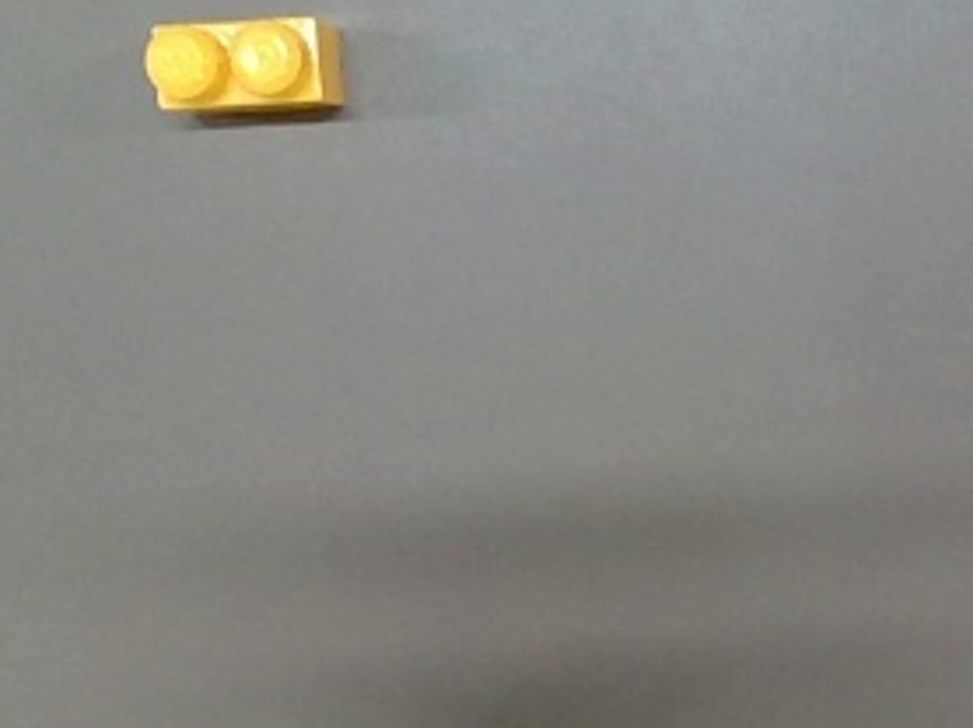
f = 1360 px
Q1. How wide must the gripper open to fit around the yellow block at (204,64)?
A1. 3.3 cm.

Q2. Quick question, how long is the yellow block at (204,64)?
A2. 7.0 cm.

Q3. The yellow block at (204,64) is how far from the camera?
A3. 49.6 cm.

